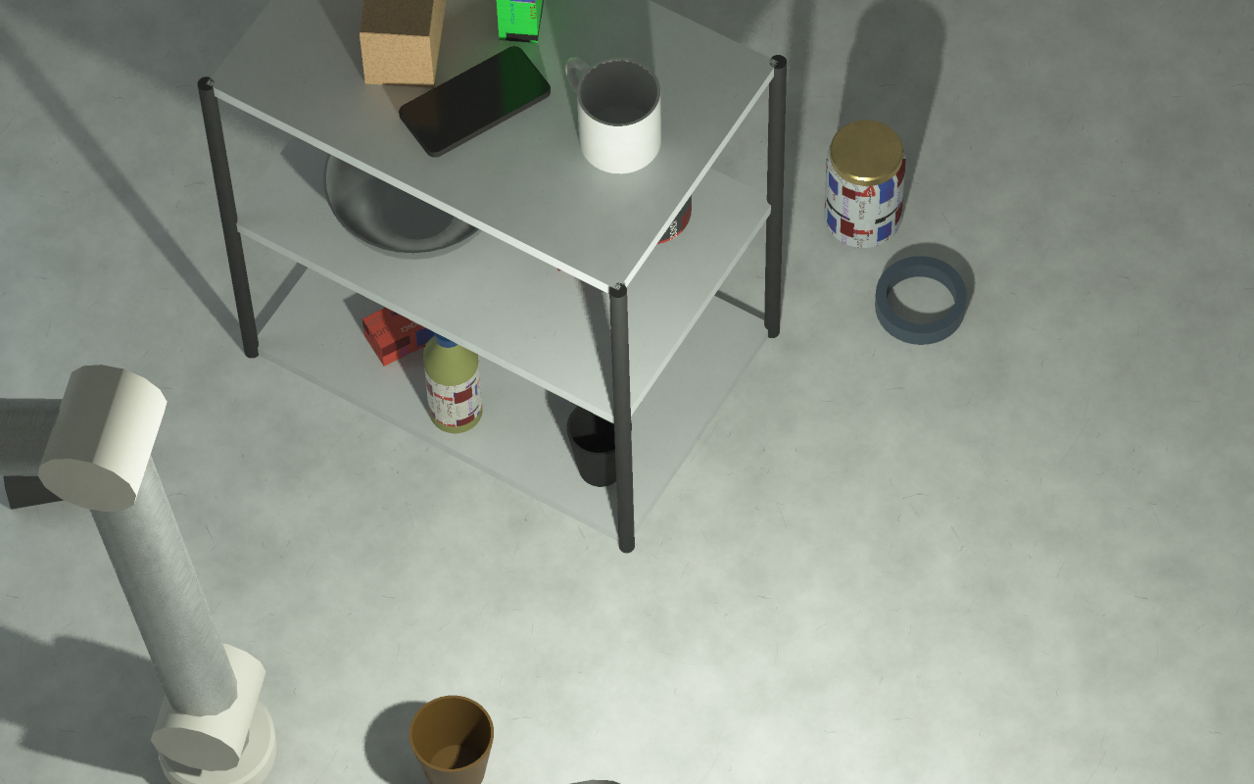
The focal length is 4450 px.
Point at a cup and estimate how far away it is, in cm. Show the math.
Pixel: (593, 447)
Edge pixels: (589, 411), (592, 484)
Apparent span = √((592 − 589)² + (484 − 411)²) = 73 px
Real span ≈ 7.7 cm
Distance = focal length × real span ÷ apparent span = 4450 × 7.7 ÷ 73 = 469.4 cm
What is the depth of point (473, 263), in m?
4.604
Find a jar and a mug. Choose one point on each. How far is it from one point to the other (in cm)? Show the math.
Jar: at (864, 183), depth ≈ 480.8 cm
Mug: at (617, 113), depth ≈ 438.9 cm
Gap in the image plane ≈ 27.1 cm
Depth gap = 480.8 − 438.9 = 41.9 cm
Total distance = √(gap in the image plane² + depth gap²) = √(27.1² + 41.9²) = 49.9 cm
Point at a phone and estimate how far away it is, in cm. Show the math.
Pixel: (474, 101)
Edge pixels: (413, 134), (535, 68)
Apparent span = √((535 − 413)² + (134 − 68)²) = 139 px
Real span ≈ 14.2 cm
Distance = focal length × real span ÷ apparent span = 4450 × 14.2 ÷ 139 = 454.6 cm
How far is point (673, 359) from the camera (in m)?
4.834
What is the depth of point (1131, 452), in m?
4.784
